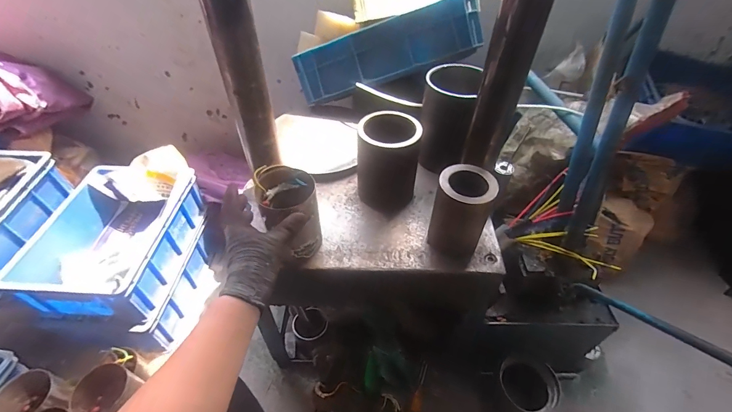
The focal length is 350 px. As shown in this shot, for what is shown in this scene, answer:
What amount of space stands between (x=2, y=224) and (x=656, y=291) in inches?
72.77

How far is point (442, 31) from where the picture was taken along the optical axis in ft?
2.493

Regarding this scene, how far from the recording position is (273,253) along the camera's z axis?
1.518ft

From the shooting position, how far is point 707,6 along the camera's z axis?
104.8 centimetres

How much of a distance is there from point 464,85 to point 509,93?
184 mm

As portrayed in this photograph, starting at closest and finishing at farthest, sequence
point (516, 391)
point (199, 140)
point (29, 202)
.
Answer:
point (516, 391) → point (29, 202) → point (199, 140)

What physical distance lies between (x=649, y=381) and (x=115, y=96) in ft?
5.876

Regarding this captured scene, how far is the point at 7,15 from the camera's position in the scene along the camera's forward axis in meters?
1.017

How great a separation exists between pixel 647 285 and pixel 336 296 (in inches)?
42.73

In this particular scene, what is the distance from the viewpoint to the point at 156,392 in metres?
0.352

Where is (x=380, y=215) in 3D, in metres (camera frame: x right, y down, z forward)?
(0.028, 0.018, 0.665)

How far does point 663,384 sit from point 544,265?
54.2cm

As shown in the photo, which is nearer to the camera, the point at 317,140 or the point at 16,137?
the point at 317,140

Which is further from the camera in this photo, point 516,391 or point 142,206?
point 142,206

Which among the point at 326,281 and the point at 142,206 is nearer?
the point at 326,281

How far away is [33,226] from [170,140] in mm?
522

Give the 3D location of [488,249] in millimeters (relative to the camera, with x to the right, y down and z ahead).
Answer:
(215, 76, 613)

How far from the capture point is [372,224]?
648mm

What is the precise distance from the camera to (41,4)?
39.25 inches

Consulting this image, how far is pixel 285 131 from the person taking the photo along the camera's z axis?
0.826 meters

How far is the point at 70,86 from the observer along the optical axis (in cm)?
111.0

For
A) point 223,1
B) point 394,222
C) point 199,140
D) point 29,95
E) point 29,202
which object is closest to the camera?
point 223,1

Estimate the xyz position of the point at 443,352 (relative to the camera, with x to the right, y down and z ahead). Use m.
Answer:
(0.190, 0.359, 0.853)
